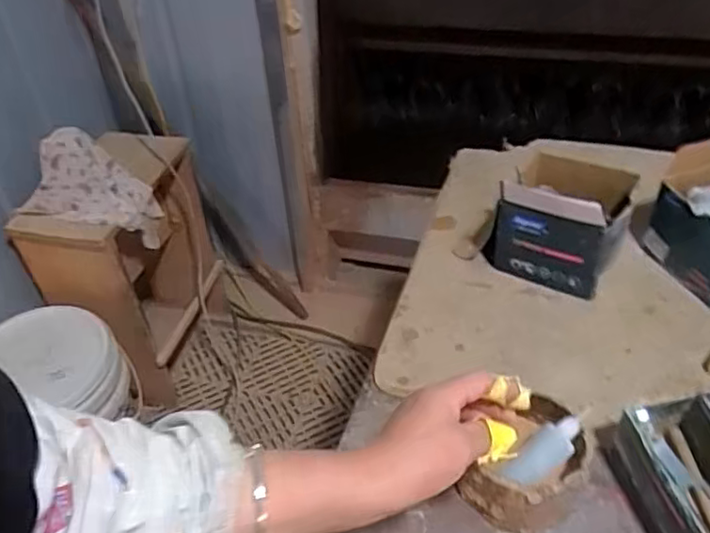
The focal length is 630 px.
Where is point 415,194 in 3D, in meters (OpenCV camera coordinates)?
(0.164, -0.198, 1.745)

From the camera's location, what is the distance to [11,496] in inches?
12.34

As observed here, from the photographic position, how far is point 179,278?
179.6cm

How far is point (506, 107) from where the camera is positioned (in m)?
1.86

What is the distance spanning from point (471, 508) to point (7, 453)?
1.429ft

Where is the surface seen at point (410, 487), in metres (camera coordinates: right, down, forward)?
(0.037, 0.150, 0.431)

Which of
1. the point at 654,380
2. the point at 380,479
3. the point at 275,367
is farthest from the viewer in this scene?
the point at 275,367

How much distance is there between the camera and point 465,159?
1.11m

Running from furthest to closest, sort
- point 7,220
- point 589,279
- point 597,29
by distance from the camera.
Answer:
point 597,29, point 7,220, point 589,279

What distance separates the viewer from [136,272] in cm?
166.6

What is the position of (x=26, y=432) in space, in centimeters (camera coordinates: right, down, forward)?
(-17.6, 8.9, 33.3)

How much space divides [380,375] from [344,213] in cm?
109.7

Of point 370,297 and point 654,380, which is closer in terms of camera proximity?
point 654,380

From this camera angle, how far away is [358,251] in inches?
80.92

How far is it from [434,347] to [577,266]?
0.20 m

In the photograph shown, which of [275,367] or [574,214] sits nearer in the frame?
[574,214]

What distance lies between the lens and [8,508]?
1.020ft

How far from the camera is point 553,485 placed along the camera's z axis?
21.91 inches

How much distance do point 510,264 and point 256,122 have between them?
117.4 centimetres

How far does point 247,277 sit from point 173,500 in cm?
174.2

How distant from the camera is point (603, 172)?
827 mm

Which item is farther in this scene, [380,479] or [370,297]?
[370,297]

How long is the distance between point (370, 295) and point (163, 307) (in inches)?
25.47
